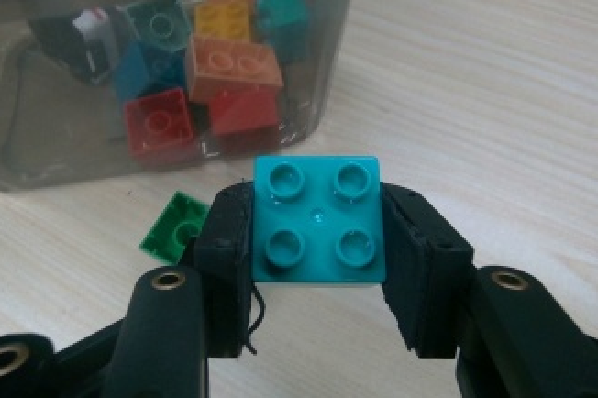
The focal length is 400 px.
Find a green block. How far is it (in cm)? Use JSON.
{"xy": [178, 224], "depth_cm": 19.0}
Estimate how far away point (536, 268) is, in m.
0.187
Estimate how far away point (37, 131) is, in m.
0.165
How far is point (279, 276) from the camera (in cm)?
9.2
